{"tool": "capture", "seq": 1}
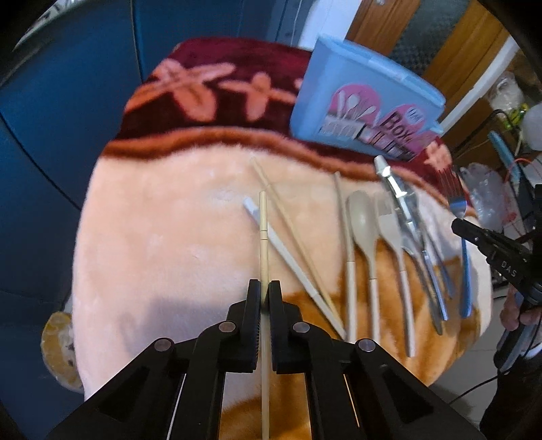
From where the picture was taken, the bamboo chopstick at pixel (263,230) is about 146 millimeters away.
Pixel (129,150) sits 158 millimeters from the camera.
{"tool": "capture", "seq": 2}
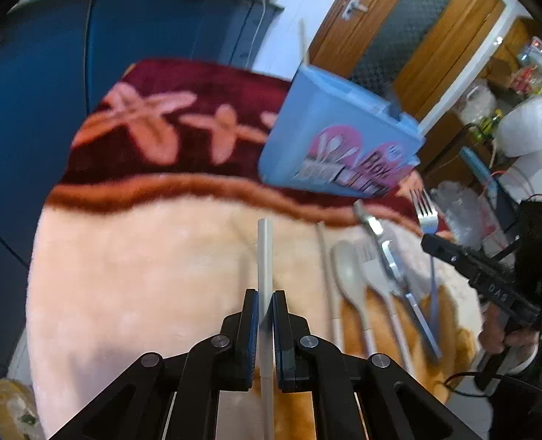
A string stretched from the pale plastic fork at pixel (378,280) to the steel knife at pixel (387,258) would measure 40 millimeters.
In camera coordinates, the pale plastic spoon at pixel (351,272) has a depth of 183 millimeters.
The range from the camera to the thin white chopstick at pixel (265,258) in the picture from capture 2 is 126 millimeters.
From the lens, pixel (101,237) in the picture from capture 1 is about 130 millimeters away.
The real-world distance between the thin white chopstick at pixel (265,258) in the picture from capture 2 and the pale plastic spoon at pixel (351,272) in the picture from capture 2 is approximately 94 millimeters.
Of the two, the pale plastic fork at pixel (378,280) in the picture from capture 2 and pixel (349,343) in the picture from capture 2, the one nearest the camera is pixel (349,343) in the picture from capture 2.
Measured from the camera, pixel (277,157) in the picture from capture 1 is 183 millimeters away.
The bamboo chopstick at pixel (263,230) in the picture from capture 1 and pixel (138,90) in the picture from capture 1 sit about 249 millimeters from each other.
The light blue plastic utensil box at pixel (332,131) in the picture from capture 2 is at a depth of 179 millimeters.
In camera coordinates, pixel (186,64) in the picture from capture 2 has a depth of 328 millimeters.
